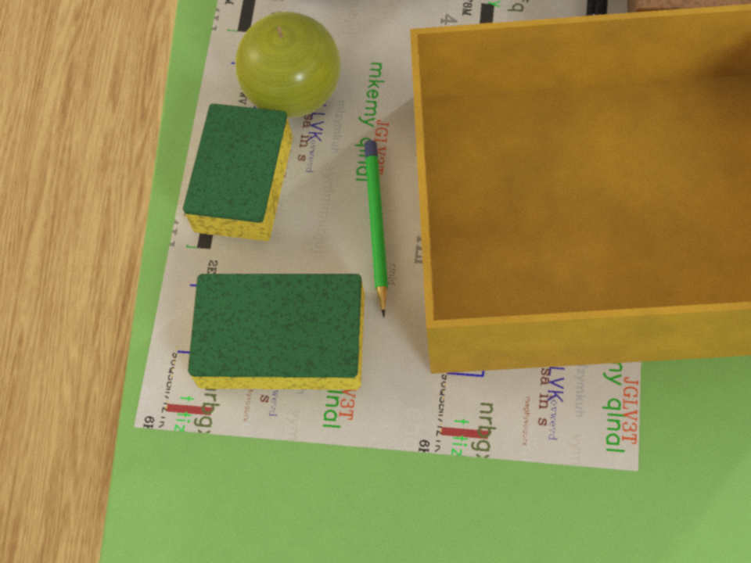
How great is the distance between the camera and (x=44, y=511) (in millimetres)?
1608

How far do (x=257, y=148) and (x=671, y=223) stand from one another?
0.989 ft

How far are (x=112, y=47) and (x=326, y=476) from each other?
1.243 m

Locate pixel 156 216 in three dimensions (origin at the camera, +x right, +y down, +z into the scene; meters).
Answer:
(-0.163, -0.048, 0.912)

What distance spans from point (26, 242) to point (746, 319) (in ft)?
4.088

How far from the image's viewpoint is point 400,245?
88.6 cm

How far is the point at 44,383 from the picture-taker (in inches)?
66.16

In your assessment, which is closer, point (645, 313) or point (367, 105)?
point (645, 313)

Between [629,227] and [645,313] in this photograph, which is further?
[629,227]

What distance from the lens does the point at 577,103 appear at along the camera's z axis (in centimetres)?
91.9

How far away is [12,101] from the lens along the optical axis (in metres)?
1.872

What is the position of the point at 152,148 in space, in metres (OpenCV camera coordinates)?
(-0.332, -0.198, 1.820)

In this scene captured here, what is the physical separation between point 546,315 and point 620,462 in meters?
0.122

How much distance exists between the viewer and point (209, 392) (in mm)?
852

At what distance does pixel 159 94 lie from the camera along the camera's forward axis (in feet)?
6.094

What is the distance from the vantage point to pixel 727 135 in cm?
89.9

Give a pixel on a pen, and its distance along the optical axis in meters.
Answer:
(376, 222), 0.885 meters

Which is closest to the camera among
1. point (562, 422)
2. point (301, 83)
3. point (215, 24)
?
point (562, 422)
